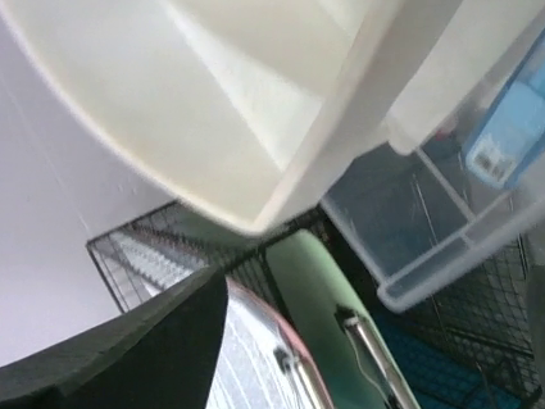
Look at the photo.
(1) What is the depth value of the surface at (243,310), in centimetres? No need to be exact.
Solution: 33 cm
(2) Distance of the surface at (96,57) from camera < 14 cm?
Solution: No
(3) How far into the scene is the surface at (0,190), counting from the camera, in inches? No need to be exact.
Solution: 24 in
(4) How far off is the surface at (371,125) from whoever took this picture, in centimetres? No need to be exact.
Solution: 18 cm
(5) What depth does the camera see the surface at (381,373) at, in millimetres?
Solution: 346 mm
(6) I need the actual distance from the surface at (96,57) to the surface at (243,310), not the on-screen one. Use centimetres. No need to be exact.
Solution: 15 cm
